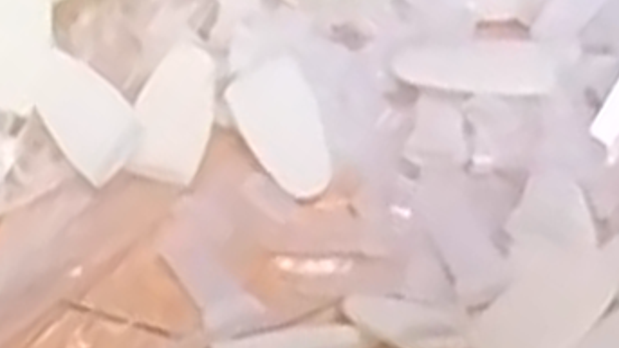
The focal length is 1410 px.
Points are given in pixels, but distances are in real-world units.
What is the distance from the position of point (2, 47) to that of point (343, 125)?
0.10 m

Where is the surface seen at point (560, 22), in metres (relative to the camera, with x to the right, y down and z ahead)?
(0.078, -0.047, 0.447)

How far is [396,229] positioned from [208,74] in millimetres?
77

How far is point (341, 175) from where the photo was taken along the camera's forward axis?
42.0cm

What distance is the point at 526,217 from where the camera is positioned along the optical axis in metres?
0.40

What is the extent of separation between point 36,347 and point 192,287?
0.05m

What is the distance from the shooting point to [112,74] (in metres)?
0.44

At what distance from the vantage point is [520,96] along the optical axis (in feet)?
1.36

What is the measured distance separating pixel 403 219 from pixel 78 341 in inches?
3.87

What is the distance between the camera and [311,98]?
0.42 m

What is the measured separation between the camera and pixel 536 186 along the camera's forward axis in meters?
0.41

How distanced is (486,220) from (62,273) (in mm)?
121

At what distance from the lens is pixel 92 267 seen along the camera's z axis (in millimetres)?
399

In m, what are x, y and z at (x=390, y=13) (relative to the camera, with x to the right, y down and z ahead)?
(0.025, -0.051, 0.447)

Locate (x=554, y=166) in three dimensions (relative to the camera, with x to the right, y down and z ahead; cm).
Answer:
(7.0, -0.2, 41.7)

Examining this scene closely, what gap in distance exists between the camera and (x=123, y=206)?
0.42 m

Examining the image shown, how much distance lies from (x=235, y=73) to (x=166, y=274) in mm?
68

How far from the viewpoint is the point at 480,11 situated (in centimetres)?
45.6
